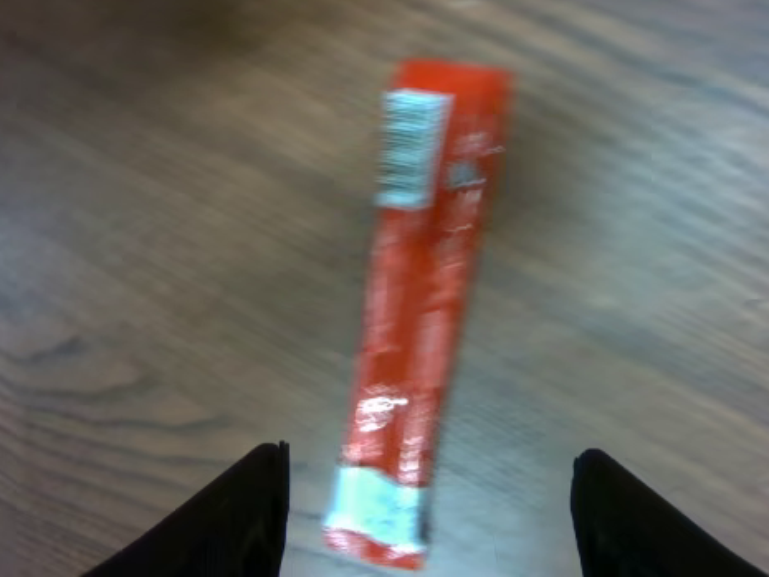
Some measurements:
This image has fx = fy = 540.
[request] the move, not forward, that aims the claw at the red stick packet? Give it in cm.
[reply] 0.3 right, 5.4 up
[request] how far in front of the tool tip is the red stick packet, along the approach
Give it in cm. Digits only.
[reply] 9.4
